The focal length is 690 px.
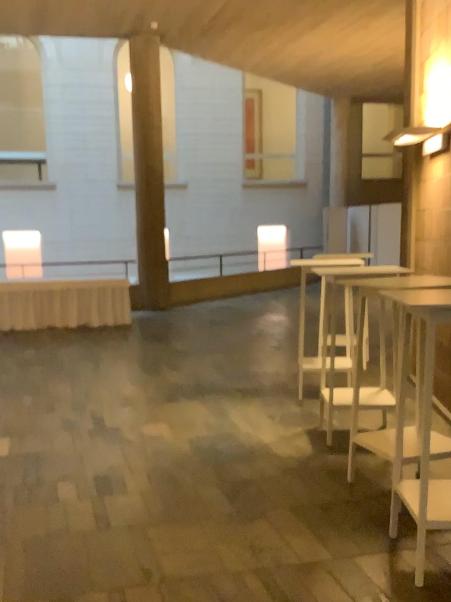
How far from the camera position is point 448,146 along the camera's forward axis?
15.6 feet

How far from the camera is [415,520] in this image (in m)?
2.93

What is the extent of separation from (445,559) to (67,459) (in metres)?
2.41

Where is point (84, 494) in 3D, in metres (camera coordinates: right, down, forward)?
(-0.79, 1.09, 3.83)

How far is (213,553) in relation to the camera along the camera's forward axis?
313 cm

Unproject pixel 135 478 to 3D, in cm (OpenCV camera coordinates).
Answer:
(-54, 106, 408)

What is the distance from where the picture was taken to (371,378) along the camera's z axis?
4.05 metres

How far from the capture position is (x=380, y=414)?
3939 mm

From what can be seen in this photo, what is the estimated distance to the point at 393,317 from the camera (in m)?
3.33

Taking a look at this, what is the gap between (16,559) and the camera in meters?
3.07

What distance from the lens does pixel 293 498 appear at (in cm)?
377

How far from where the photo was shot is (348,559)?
3.07 metres

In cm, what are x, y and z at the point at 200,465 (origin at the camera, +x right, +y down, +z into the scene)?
(-16, 103, 430)
